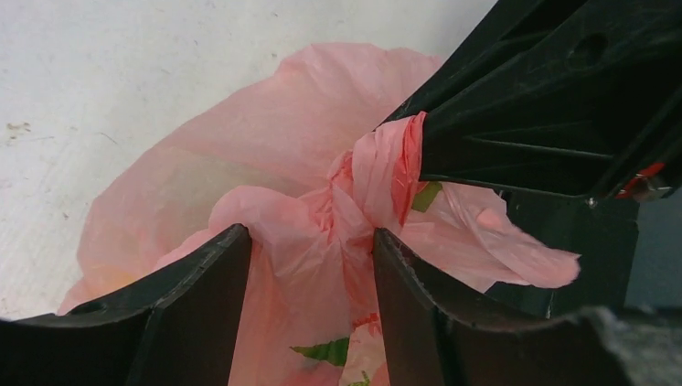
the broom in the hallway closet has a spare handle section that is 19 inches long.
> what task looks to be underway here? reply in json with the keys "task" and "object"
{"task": "handling the gathered part of a bag", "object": "pink plastic bag"}
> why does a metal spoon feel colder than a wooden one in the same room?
metal conducts heat away from your hand faster than wood does.
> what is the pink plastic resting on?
it's resting on a whitish, scuffed surface.
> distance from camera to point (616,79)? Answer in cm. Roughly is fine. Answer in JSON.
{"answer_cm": 11}
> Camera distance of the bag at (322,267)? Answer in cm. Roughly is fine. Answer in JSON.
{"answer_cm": 15}
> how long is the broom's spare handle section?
the spare handle section is 19 inches long.
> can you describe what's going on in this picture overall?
a thin, see-through pink plastic bag is bunched up on a scuffed whitish surface, with bits of green showing. black gripper fingers come in from the bottom edge, and a larger black mechanical part reaches in from the upper right and touches the gathered plastic.
